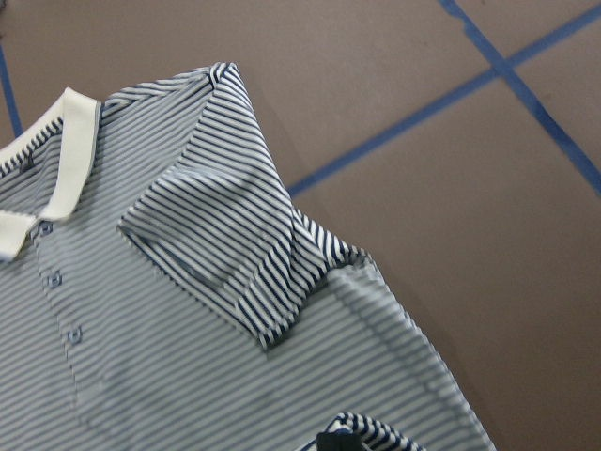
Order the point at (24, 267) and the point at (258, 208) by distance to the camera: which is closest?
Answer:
The point at (258, 208)
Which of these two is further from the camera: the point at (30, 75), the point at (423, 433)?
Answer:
The point at (30, 75)
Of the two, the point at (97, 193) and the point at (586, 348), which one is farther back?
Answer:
The point at (97, 193)
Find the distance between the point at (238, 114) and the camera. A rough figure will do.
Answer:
About 35 centimeters
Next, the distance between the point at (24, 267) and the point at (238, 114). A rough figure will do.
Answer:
About 23 centimeters
